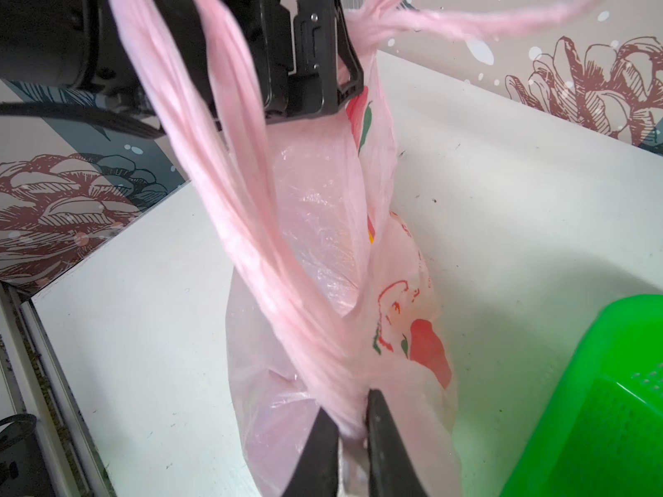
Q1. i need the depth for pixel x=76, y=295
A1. ~389 mm

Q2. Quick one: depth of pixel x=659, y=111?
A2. ~349 mm

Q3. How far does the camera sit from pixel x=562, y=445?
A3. ~160 mm

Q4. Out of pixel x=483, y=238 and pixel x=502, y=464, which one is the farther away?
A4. pixel x=483, y=238

